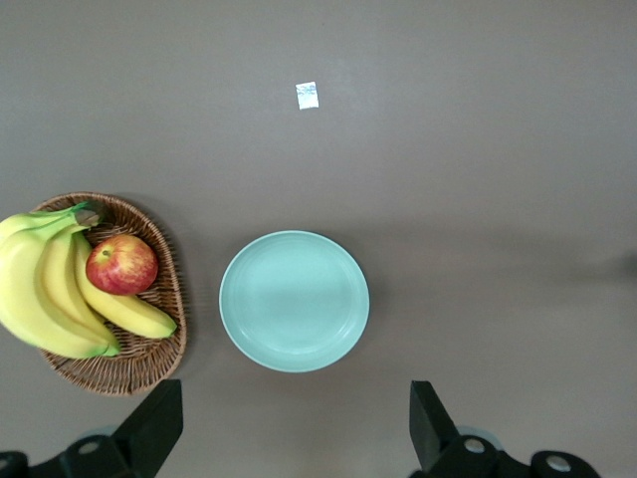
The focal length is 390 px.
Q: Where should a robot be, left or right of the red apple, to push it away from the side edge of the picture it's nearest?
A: left
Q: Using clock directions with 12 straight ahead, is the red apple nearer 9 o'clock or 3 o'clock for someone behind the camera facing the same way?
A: 9 o'clock
